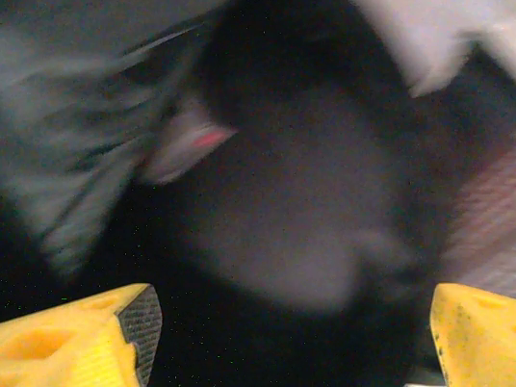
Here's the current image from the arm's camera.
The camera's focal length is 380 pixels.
Q: Given the gripper's current pointing direction, how far ahead of the fingertips is the bag at pixel x=302, y=214, in cm? Use a full sentence.
A: Ignoring sideways offset, the bag at pixel x=302, y=214 is ahead of the fingertips along the gripper's axis by 17.8 centimeters.
Q: sideways offset the bag at pixel x=302, y=214 vs gripper
Measure in cm. Use a full sentence.
A: Compared with the fingertips, the bag at pixel x=302, y=214 sits off to the side by 0.8 centimeters to the right.
